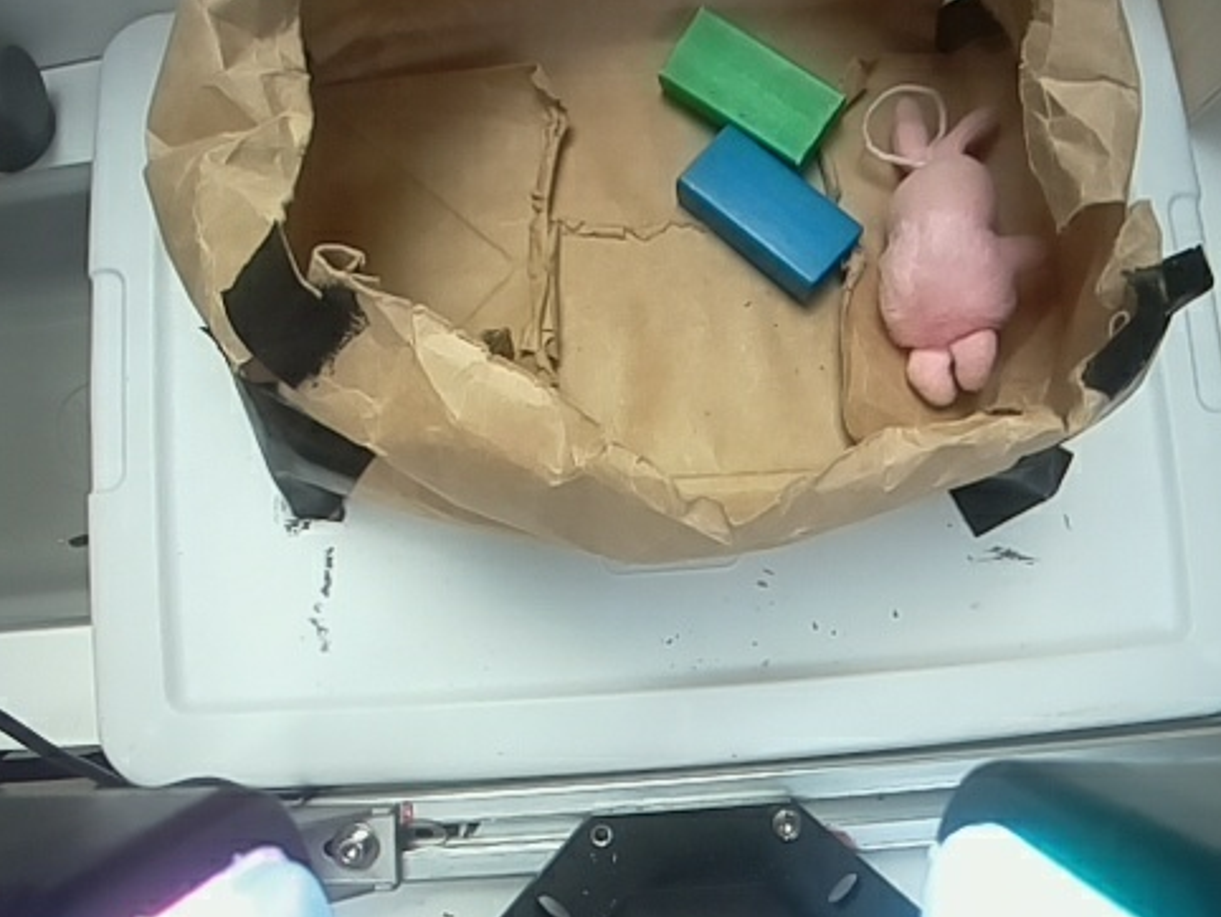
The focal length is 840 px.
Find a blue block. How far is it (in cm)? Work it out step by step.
Position in the image: (740, 191)
Endpoints: (700, 157), (834, 266)
Span in pixels = sqrt((834 - 700)^2 + (266 - 157)^2) = 173 px
Physical span: about 6.1 cm
Distance = focal length * physical span / span in pixels = 840 * 6.1 / 173 = 29.6 cm
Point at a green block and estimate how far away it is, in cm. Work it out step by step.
Position in the image: (733, 79)
Endpoints: (676, 45), (821, 134)
Span in pixels = sqrt((821 - 676)^2 + (134 - 45)^2) = 170 px
Physical span: about 6.1 cm
Distance = focal length * physical span / span in pixels = 840 * 6.1 / 170 = 30.1 cm
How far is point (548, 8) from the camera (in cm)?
29.8
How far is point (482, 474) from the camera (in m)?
0.182
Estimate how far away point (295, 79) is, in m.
0.200
